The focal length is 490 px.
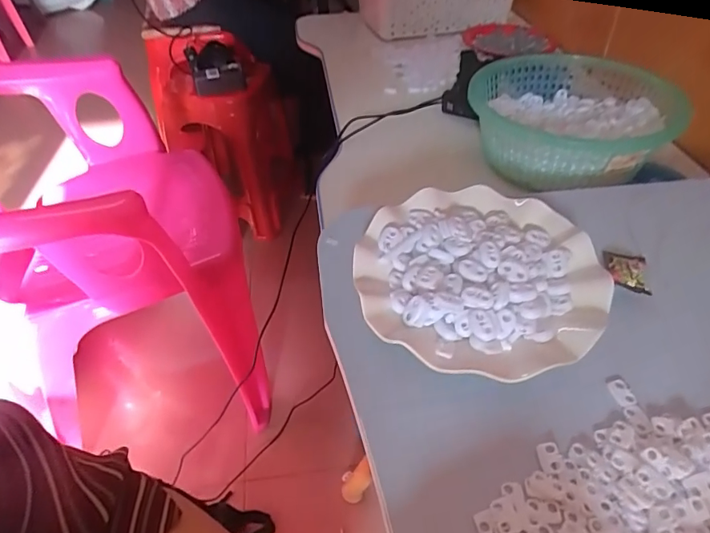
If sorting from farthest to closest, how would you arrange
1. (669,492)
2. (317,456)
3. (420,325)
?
(317,456)
(420,325)
(669,492)

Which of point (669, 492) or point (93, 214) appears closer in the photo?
point (669, 492)

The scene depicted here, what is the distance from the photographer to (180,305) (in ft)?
3.433

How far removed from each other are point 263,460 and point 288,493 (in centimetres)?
8.9

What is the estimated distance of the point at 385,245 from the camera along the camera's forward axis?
377 millimetres

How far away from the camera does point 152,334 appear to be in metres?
1.128

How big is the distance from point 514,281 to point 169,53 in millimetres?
1913

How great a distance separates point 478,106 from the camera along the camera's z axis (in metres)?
0.591

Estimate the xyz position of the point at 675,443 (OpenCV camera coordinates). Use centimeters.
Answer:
(19.0, 10.5, 29.1)

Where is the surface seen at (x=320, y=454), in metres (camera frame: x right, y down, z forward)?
(-0.071, 0.392, 1.027)

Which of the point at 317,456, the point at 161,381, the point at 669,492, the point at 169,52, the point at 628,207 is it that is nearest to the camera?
the point at 669,492

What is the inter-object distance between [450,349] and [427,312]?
28mm

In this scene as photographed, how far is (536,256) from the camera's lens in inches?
14.38

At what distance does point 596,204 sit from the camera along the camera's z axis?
430 millimetres

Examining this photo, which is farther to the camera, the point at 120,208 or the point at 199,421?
the point at 199,421

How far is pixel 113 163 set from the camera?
1.212m

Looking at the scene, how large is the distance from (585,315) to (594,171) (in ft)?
0.778

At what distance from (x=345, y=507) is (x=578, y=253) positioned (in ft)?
2.594

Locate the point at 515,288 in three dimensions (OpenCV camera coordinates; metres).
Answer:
(0.111, 0.016, 0.339)

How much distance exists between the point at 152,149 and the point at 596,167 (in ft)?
3.305

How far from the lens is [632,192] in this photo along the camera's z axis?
448 millimetres

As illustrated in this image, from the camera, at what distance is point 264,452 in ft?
3.457
